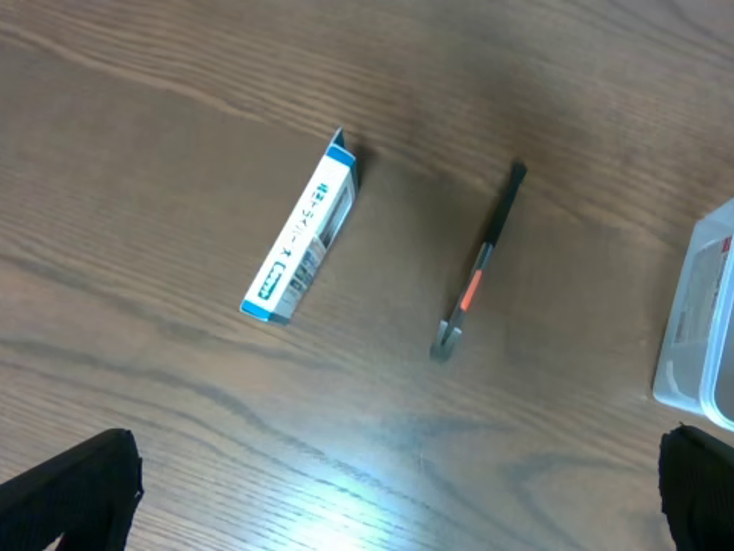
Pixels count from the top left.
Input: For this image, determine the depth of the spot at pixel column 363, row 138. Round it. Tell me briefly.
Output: Roughly 45 cm.
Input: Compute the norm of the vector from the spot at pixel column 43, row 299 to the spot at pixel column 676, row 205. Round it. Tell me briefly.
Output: About 55 cm apart.
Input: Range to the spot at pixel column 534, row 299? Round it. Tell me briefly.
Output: Somewhere near 41 cm.
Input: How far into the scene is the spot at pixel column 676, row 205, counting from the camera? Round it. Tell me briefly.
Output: Maybe 41 cm.
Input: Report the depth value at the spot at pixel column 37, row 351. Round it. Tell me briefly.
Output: 43 cm from the camera.
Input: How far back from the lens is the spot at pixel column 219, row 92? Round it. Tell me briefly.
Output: Roughly 47 cm.
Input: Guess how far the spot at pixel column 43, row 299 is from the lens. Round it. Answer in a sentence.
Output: The spot at pixel column 43, row 299 sits about 44 cm away.
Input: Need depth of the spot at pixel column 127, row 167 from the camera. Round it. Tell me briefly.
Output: 46 cm, roughly.
